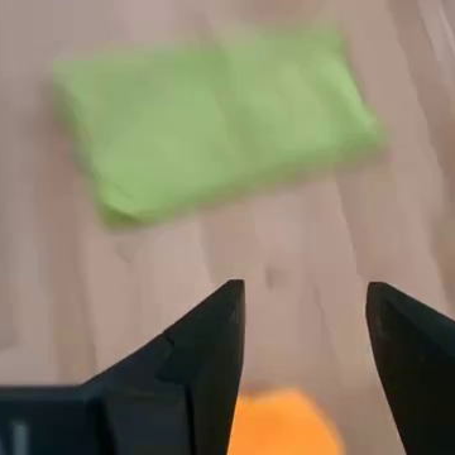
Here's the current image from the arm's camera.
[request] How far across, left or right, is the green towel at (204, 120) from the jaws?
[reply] 8.0 centimetres to the left
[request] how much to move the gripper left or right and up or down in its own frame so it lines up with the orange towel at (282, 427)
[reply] 0.6 centimetres to the left, 18.9 centimetres down
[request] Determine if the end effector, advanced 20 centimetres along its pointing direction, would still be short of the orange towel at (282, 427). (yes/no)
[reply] No
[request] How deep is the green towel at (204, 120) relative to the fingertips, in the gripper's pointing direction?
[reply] 30.7 centimetres
